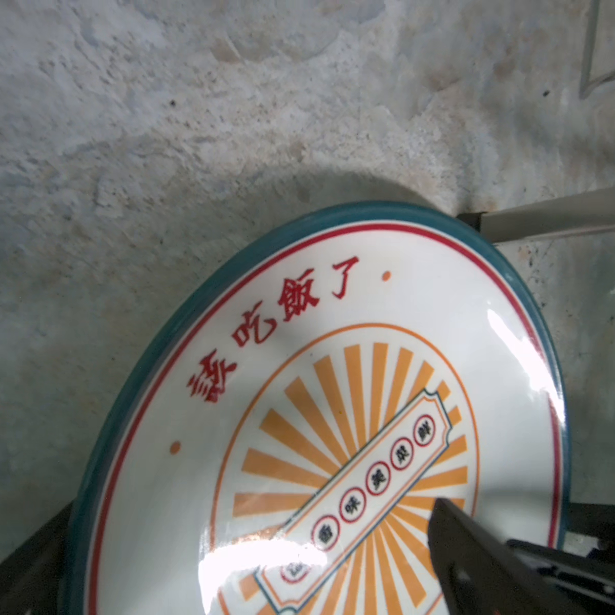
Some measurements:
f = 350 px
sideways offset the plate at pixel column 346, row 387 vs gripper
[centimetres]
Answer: Something like 3.2cm right.
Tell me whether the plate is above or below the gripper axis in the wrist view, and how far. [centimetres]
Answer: Just 0.9cm up.
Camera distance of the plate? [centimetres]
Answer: 12.7cm from the camera.
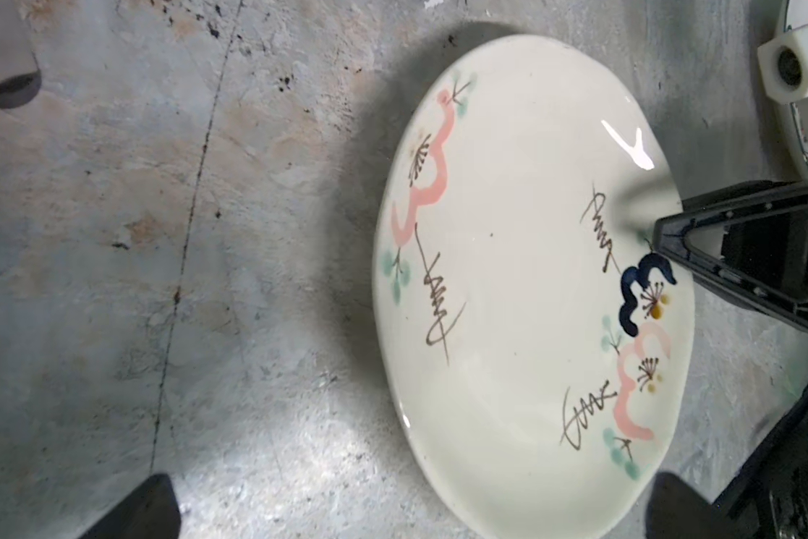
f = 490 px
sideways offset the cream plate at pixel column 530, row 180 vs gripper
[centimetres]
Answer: Something like 5.5cm right.
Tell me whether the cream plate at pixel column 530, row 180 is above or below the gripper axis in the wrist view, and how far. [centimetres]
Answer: Just 0.2cm up.
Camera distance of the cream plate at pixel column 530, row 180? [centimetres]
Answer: 22.0cm from the camera.
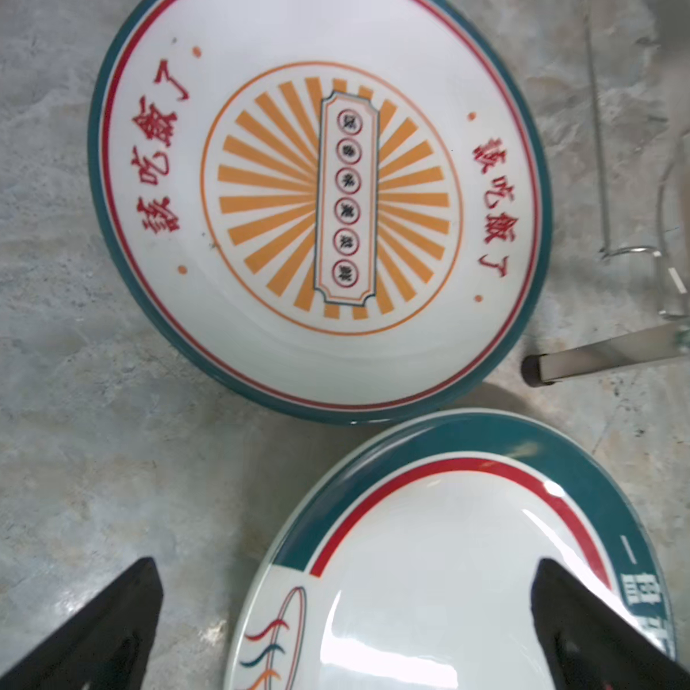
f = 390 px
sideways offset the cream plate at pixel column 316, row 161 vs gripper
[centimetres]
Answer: Something like 1.1cm left.
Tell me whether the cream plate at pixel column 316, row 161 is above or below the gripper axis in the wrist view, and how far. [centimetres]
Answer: Just 8.2cm up.
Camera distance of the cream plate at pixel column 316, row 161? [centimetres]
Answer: 18.0cm from the camera.
